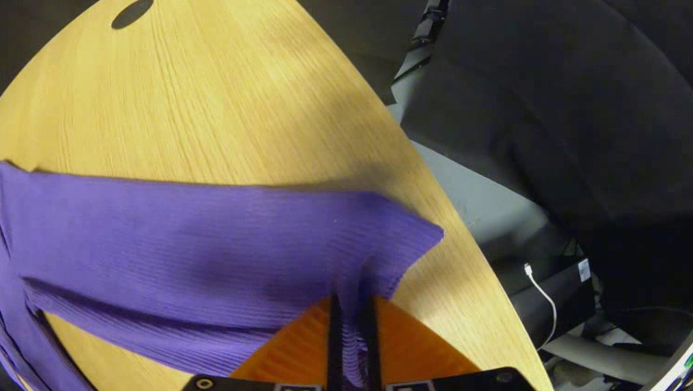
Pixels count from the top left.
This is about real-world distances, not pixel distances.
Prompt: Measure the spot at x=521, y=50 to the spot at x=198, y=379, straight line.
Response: 68.5cm

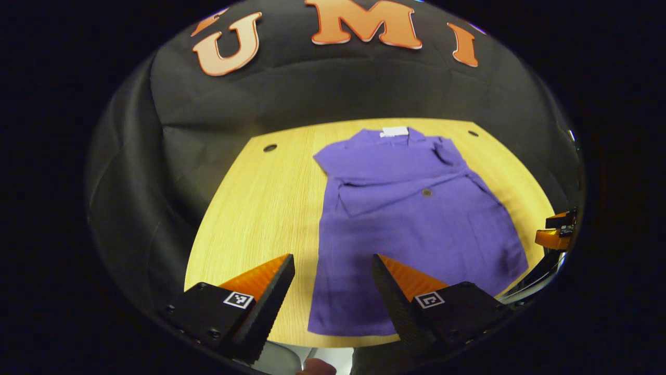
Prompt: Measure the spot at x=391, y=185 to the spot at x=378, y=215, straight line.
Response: 9.9cm

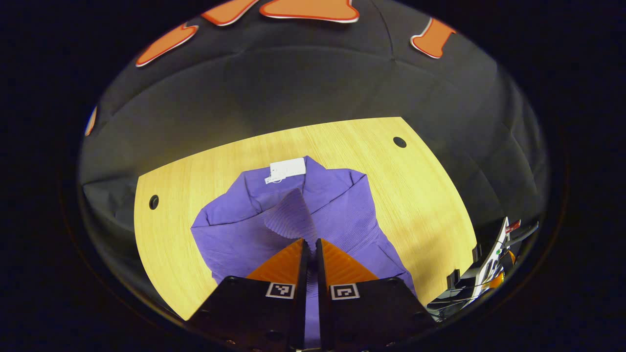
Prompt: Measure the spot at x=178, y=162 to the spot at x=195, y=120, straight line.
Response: 24.0cm

